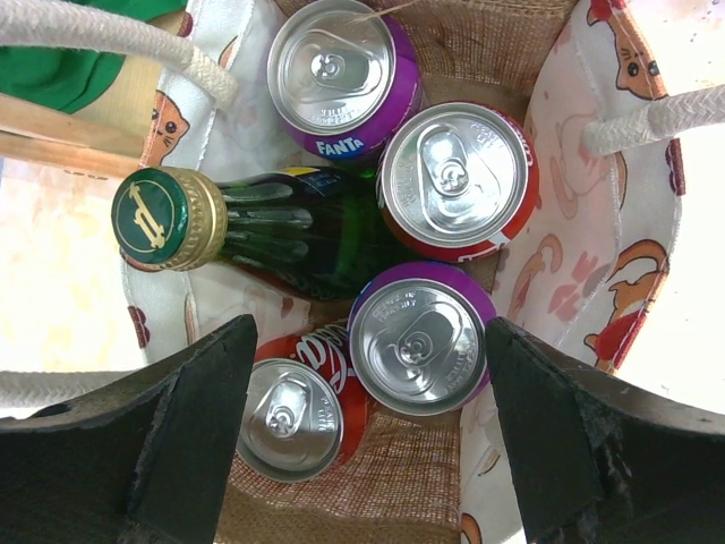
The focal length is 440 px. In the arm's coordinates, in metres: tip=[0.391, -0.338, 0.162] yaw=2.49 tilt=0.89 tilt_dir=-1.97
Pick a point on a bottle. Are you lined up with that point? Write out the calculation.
Bottle: at (306, 229)
Spot straight below the gripper: (393, 319)
Gap right in the image ≈ -0.031 m
Gap up in the image ≈ 0.036 m
Image right, in the arm's axes = (cos(yaw), sin(yaw)) = (cos(2.49), sin(2.49)) = (-0.795, 0.606)
Image up, in the arm's axes = (-sin(yaw), cos(yaw)) = (-0.606, -0.795)
Move = gap right × image right + gap up × image up = -0.031 × (-0.795, 0.606) + 0.036 × (-0.606, -0.795) = (0.003, -0.047) m
New position = tip + move = (0.391, -0.338) + (0.003, -0.047) = (0.394, -0.385) m
Distance to move = √(0.003² + (-0.047)²) = 0.047 m
Lined up (within 0.02 m)? 0.047 ≥ 0.02, so no
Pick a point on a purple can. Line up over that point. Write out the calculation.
Purple can: at (419, 317)
Spot straight below the gripper: (393, 319)
Gap right in the image ≈ 0.011 m
Gap up in the image ≈ 0.001 m
Image right, in the arm's axes = (cos(yaw), sin(yaw)) = (cos(2.49), sin(2.49)) = (-0.795, 0.606)
Image up, in the arm's axes = (-sin(yaw), cos(yaw)) = (-0.606, -0.795)
Move = gap right × image right + gap up × image up = 0.011 × (-0.795, 0.606) + 0.001 × (-0.606, -0.795) = (-0.009, 0.006) m
New position = tip + move = (0.391, -0.338) + (-0.009, 0.006) = (0.382, -0.332) m
Distance to move = √((-0.009)² + 0.006²) = 0.011 m
Already lined up (within 0.02 m)? 0.011 < 0.02, so yes
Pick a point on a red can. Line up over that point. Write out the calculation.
Red can: at (459, 169)
Spot straight below the gripper: (393, 319)
Gap right in the image ≈ 0.027 m
Gap up in the image ≈ 0.057 m
Image right, in the arm's axes = (cos(yaw), sin(yaw)) = (cos(2.49), sin(2.49)) = (-0.795, 0.606)
Image up, in the arm's axes = (-sin(yaw), cos(yaw)) = (-0.606, -0.795)
Move = gap right × image right + gap up × image up = 0.027 × (-0.795, 0.606) + 0.057 × (-0.606, -0.795) = (-0.056, -0.029) m
New position = tip + move = (0.391, -0.338) + (-0.056, -0.029) = (0.335, -0.367) m
Distance to move = √((-0.056)² + (-0.029)²) = 0.063 m
Already lined up (within 0.02 m)? 0.063 ≥ 0.02, so no
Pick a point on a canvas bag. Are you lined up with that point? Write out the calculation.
Canvas bag: at (593, 240)
Spot straight below the gripper: (393, 319)
Gap right in the image ≈ 0.074 m
Gap up in the image ≈ 0.030 m
Image right, in the arm's axes = (cos(yaw), sin(yaw)) = (cos(2.49), sin(2.49)) = (-0.795, 0.606)
Image up, in the arm's axes = (-sin(yaw), cos(yaw)) = (-0.606, -0.795)
Move = gap right × image right + gap up × image up = 0.074 × (-0.795, 0.606) + 0.030 × (-0.606, -0.795) = (-0.077, 0.021) m
New position = tip + move = (0.391, -0.338) + (-0.077, 0.021) = (0.314, -0.317) m
Distance to move = √((-0.077)² + 0.021²) = 0.080 m
Lined up (within 0.02 m)? 0.080 ≥ 0.02, so no
